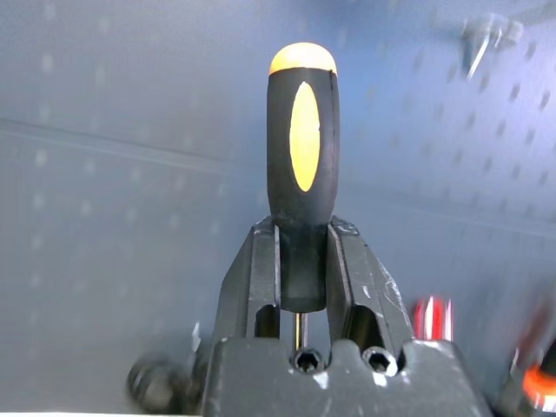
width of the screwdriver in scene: 0.022 m
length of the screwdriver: 0.083 m
